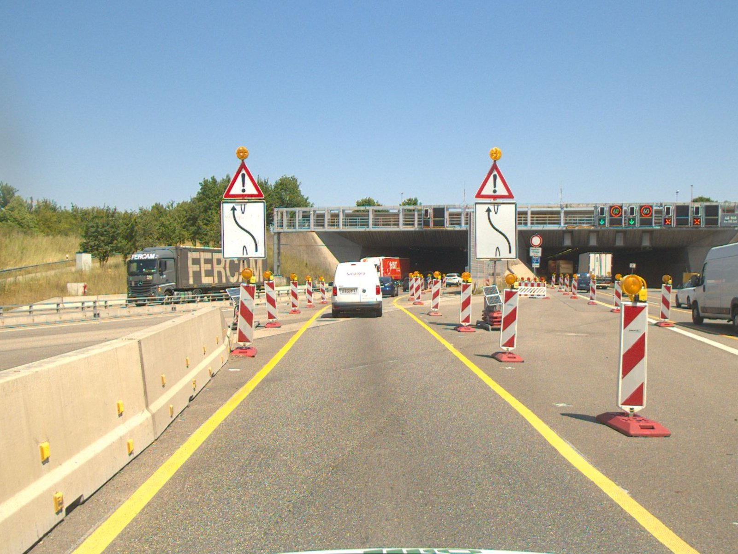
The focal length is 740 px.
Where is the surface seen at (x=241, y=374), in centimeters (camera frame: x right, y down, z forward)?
(-195, 143, 1150)

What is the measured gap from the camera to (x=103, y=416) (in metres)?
5.56

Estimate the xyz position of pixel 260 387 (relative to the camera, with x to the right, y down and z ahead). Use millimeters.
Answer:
(-1490, 1446, 10261)

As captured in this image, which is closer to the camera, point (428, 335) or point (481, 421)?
point (481, 421)

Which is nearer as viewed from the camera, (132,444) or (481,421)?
(132,444)

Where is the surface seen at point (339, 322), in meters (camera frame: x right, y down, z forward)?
(-0.93, 1.34, 23.15)

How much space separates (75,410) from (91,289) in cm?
5947

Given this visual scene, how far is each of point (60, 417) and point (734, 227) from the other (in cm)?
8326

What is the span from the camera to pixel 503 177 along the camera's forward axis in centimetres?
2151

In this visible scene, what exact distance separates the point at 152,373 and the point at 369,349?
860 centimetres

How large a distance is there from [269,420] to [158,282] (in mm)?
45093

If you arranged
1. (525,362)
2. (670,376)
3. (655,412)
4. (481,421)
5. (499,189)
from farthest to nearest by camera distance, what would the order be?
(499,189)
(525,362)
(670,376)
(655,412)
(481,421)

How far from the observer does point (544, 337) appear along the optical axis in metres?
18.6

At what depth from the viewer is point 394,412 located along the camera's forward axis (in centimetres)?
850

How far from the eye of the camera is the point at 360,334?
18.7 metres

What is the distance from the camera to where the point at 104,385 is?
564cm

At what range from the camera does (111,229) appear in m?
68.0

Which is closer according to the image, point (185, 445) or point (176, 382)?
point (185, 445)

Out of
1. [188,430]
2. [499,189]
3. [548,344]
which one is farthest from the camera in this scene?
[499,189]

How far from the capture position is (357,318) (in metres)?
25.0

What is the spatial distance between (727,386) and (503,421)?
4756mm

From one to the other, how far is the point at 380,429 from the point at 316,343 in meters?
8.86

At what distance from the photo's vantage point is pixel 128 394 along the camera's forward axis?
6210 mm
